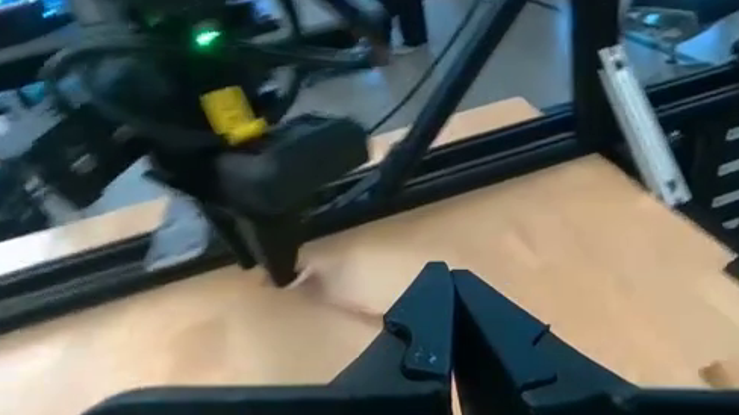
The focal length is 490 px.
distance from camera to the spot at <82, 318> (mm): 448
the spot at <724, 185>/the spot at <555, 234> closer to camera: spot at <555, 234>
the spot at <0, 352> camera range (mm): 435
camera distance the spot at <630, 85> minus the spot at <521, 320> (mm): 344
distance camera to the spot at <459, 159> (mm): 508
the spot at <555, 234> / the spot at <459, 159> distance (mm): 147
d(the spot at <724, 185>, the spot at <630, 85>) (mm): 204
